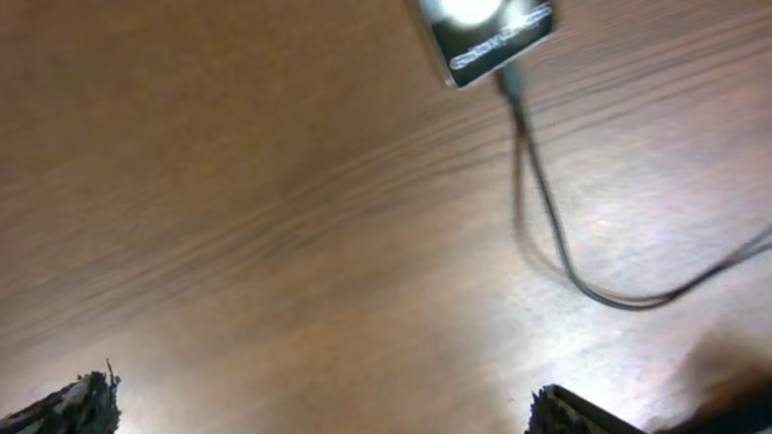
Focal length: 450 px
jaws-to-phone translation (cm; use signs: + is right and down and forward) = +8.2, -7.3, +19.8
